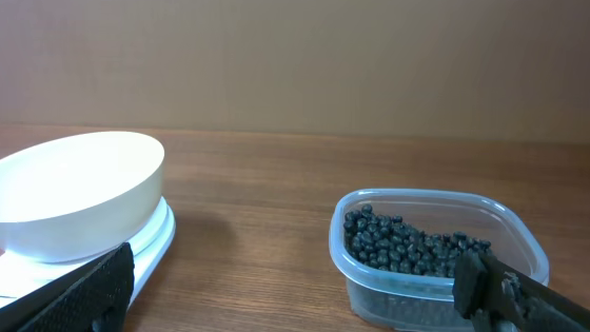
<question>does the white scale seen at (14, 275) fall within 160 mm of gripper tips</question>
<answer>no</answer>
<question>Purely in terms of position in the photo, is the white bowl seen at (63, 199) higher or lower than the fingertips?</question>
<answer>higher</answer>
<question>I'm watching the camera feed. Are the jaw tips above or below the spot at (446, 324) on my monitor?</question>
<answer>above</answer>
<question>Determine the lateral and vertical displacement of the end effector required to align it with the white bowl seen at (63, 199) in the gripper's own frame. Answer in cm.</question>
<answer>left 25.9 cm and down 14.0 cm</answer>
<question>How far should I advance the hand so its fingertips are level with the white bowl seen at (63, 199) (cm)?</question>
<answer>about 23.6 cm</answer>
